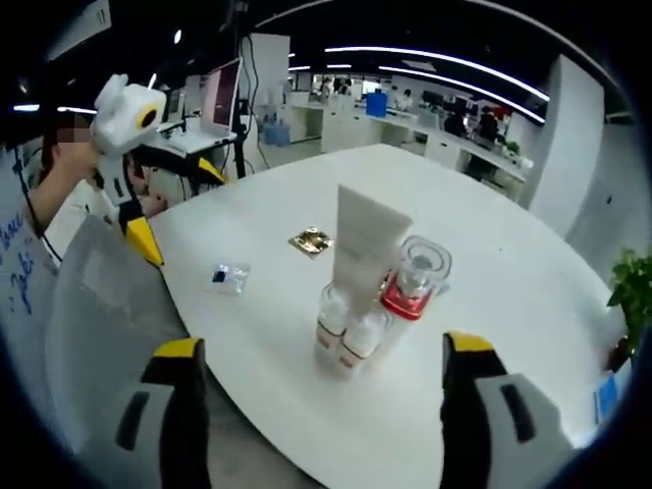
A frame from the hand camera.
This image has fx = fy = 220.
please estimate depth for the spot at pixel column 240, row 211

461 millimetres

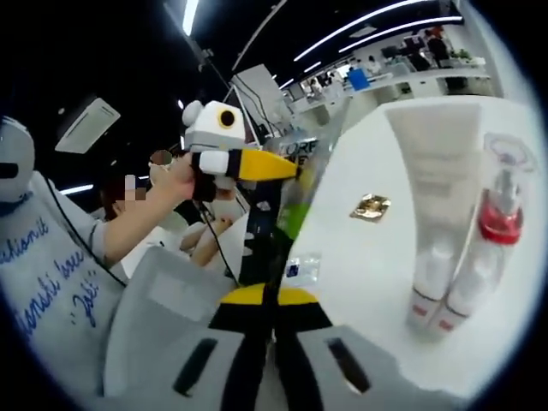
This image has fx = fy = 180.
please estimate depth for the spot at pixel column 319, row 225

330 millimetres

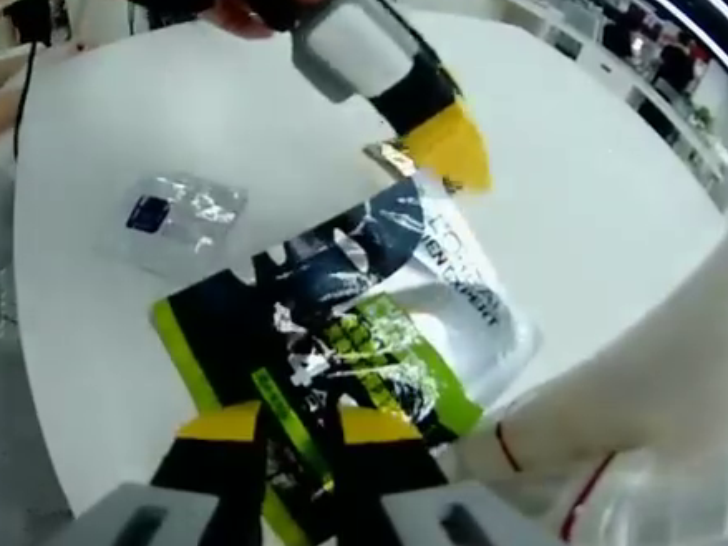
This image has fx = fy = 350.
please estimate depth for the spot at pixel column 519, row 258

201 millimetres

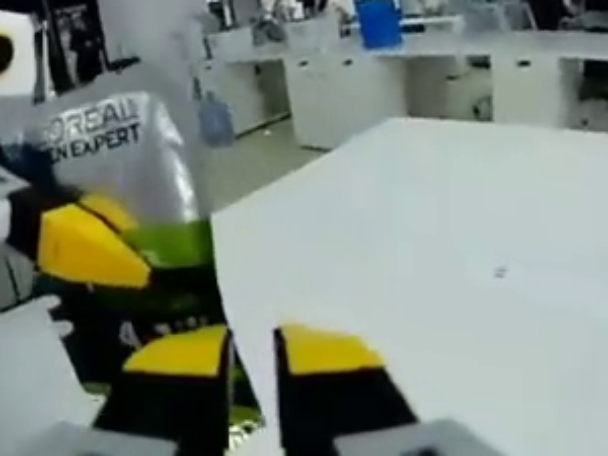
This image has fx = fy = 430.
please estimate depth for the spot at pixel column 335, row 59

2652 millimetres

